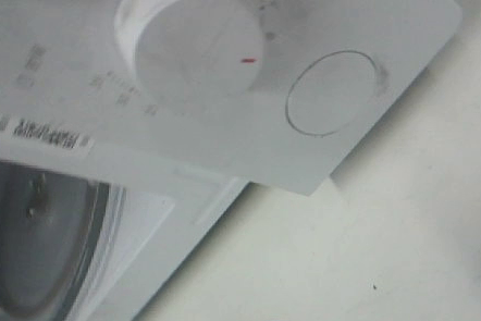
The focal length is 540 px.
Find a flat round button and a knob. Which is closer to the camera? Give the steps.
Flat round button: pixel (335, 91), depth ≈ 18.8 cm
Knob: pixel (189, 38), depth ≈ 13.9 cm
Comparison: 13.9 < 18.8
Closer: knob
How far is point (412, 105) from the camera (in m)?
0.22
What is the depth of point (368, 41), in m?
0.18
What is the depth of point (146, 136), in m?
0.18
